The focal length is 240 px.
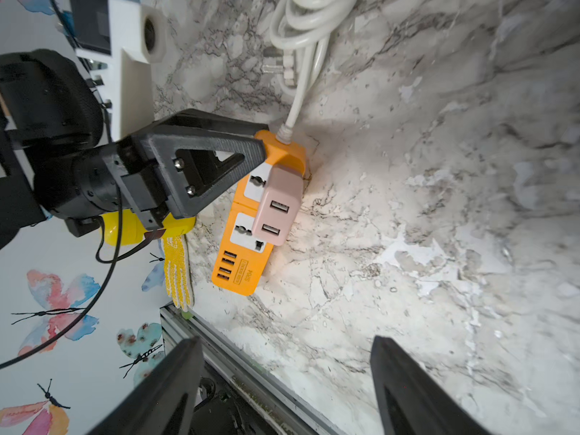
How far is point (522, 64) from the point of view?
0.125m

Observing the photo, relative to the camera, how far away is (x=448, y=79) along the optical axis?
0.145 meters

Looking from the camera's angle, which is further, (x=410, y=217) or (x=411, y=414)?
(x=410, y=217)

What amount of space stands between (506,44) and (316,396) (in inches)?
11.59

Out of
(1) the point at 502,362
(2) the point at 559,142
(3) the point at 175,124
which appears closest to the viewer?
(2) the point at 559,142

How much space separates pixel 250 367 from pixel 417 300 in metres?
0.258

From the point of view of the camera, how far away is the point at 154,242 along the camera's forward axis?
1.798 ft

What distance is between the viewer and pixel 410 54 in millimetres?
156

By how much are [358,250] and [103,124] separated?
24.6 cm

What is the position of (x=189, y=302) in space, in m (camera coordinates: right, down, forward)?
(-0.184, 0.143, 0.433)

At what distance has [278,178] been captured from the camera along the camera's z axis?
0.168m

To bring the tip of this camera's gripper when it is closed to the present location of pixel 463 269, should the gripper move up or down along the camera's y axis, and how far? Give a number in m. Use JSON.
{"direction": "up", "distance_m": 0.021}

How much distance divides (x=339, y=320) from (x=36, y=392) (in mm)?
587

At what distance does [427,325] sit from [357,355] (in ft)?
0.226

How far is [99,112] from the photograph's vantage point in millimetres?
192

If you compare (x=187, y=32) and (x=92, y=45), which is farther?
(x=187, y=32)

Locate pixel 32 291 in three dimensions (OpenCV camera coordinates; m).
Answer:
(-0.460, 0.123, 0.413)

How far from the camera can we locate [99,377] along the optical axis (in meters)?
0.491

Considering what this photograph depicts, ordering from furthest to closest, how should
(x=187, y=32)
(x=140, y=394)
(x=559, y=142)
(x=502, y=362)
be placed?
1. (x=187, y=32)
2. (x=502, y=362)
3. (x=559, y=142)
4. (x=140, y=394)

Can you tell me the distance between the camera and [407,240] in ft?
0.565

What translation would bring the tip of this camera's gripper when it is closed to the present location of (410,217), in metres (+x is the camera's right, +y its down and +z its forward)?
(0.085, -0.050, 0.073)

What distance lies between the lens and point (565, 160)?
12.0 centimetres

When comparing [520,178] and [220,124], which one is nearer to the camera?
[520,178]

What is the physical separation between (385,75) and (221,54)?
0.689ft

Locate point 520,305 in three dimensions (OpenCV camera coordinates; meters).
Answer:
(0.124, 0.044, 0.138)

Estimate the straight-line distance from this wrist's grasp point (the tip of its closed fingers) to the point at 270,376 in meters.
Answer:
0.251

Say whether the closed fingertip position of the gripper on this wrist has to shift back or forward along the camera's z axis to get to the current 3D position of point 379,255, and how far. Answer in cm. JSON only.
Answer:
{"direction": "forward", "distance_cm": 9.2}
